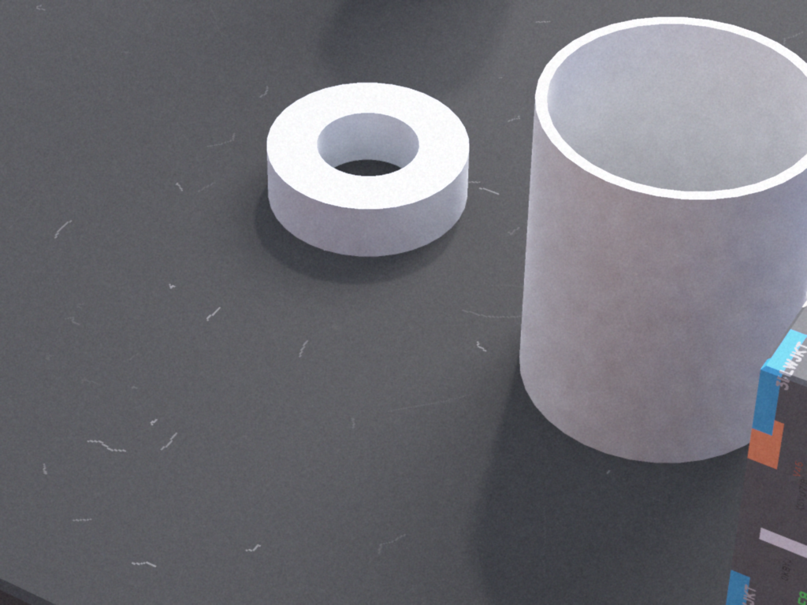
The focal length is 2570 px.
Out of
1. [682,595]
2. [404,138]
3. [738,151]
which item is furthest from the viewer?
[404,138]

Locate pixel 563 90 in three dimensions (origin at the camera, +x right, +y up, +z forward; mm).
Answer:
(44, 59, 711)

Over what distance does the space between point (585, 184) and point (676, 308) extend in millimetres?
43

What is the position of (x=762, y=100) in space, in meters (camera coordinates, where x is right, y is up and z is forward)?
(0.101, 0.057, 0.721)

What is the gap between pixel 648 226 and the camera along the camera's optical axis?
0.667 m

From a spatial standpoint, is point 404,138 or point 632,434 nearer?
point 632,434

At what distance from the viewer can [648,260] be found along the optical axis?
0.675 metres

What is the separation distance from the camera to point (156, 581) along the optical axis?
688mm

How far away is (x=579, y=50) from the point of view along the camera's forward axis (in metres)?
0.708

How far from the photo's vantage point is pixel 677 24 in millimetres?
716

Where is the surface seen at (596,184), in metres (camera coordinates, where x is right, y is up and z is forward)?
(0.050, 0.031, 0.667)

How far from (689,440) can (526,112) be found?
0.165 m

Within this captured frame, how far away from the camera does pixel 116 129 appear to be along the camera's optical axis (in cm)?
83.2

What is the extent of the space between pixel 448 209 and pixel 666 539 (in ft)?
0.465

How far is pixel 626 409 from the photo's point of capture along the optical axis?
2.336 ft

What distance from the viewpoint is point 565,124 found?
28.39 inches

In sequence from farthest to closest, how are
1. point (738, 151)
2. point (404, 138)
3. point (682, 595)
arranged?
point (404, 138)
point (738, 151)
point (682, 595)

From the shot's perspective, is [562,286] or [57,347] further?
[57,347]

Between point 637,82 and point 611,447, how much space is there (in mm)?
103

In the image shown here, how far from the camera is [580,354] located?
708 millimetres

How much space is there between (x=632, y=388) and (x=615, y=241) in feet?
0.167

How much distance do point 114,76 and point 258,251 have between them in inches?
4.03
